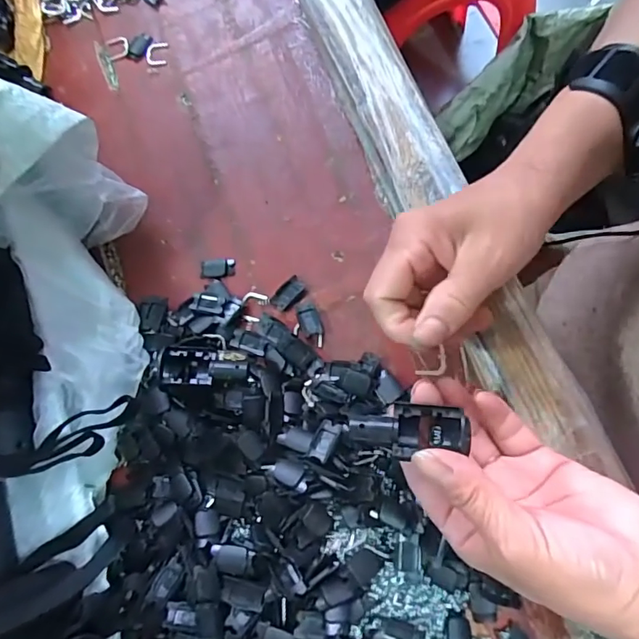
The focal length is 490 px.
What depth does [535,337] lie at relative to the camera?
0.277 metres

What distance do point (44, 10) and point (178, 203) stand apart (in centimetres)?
22.4

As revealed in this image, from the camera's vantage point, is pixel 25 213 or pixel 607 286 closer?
pixel 25 213

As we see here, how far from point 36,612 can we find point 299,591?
13.0 cm

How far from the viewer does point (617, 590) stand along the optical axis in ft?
0.605

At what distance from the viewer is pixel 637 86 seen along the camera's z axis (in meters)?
0.249

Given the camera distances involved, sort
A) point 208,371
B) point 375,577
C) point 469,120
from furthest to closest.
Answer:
1. point 469,120
2. point 208,371
3. point 375,577

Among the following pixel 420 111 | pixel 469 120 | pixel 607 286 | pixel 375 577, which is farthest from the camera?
pixel 469 120

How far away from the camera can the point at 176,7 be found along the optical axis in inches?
15.60

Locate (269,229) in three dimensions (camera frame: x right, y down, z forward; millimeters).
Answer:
(-35, -63, 341)

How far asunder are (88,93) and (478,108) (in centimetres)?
48.3

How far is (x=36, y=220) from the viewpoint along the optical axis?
30.6cm

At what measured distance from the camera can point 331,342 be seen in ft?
1.028

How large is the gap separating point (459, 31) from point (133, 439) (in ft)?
3.880

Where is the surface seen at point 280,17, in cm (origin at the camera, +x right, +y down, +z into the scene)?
(-3.0, -23.2, 37.8)

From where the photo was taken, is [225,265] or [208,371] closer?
[208,371]

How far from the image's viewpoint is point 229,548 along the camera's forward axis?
0.871 ft

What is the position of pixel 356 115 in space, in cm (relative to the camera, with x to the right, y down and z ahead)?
(2.6, -14.0, 33.8)

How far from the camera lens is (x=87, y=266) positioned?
32.2 cm

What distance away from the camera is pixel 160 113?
38.2 centimetres

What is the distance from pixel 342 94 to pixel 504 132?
0.576m

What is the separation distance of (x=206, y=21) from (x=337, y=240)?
21.8cm
